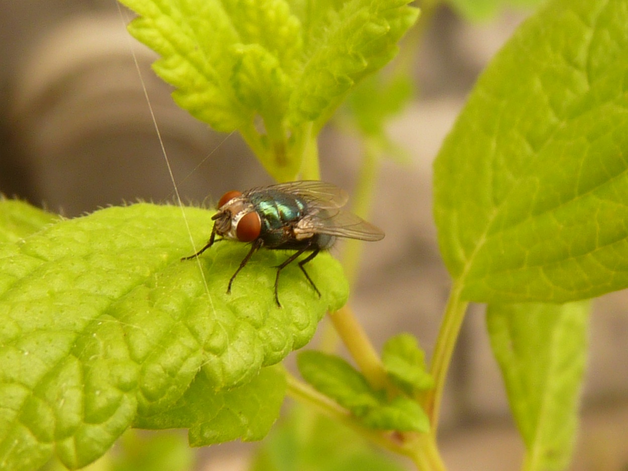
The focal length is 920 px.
the leaf located at <225, 409> camera range ... 4.2 cm.
camera depth of the blurred leaf located at <359, 394> ... 4.7 cm.
camera range to the plant stem located at <444, 353> ... 5.0 cm.
the fly depth value ... 4.9 cm.
depth of the point at <522, 191> ... 4.8 cm.
camera depth of the point at <315, 20> ... 4.8 cm.
the point at <553, 223> z distance from camera ... 4.6 cm.
the point at <494, 92> z-depth ... 5.1 cm.
